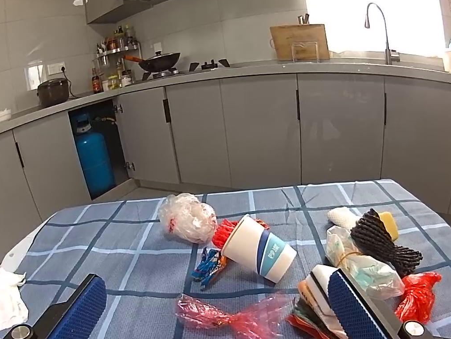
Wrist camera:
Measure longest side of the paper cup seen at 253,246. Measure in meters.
close to 0.087 metres
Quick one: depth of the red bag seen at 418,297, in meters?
It's about 0.230 metres away.
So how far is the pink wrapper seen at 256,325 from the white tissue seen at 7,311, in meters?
Estimated: 0.388 metres.
